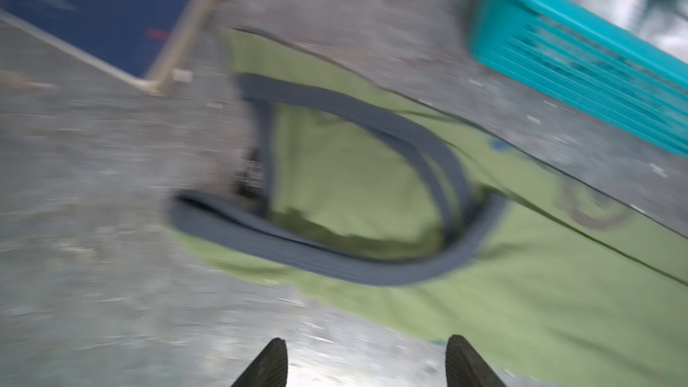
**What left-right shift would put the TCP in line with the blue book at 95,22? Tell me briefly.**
Something like 8.2 inches to the left.

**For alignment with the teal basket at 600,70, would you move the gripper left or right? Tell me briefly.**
Easy: right.

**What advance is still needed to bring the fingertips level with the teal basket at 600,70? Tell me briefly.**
About 6.3 inches along the axis.

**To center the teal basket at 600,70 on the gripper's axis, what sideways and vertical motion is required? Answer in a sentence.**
Move the gripper 7.0 inches to the right and 3.5 inches up.

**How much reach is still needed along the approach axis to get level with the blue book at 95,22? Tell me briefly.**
Still 7.0 inches.

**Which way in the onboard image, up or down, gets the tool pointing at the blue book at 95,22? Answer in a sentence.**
The gripper should go up.

